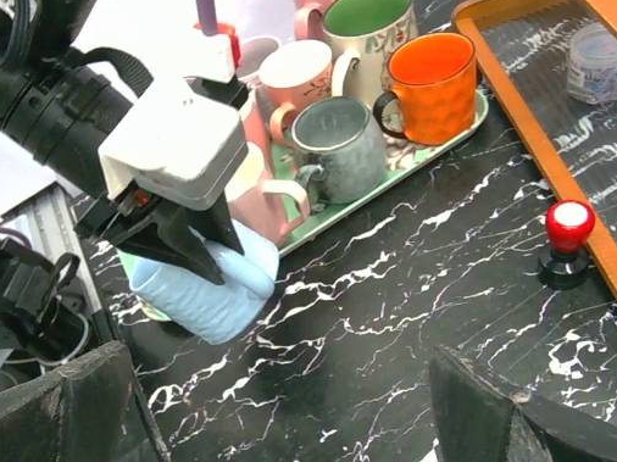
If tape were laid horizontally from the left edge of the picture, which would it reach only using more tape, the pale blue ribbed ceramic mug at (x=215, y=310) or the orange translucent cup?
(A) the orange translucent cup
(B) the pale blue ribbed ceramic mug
A
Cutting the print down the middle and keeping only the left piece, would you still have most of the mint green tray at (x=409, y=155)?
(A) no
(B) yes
A
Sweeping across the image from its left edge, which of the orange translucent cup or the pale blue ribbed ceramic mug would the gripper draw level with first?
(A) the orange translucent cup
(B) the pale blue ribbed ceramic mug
B
